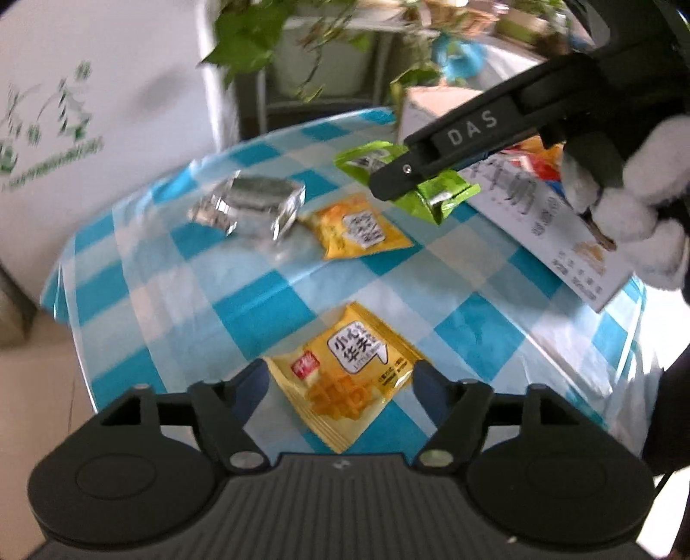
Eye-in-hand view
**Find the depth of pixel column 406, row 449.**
About 0.162 metres.

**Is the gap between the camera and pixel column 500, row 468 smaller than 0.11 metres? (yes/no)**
Yes.

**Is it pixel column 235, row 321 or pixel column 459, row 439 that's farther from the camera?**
Pixel column 235, row 321.

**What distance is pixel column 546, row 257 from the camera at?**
About 0.247 metres.

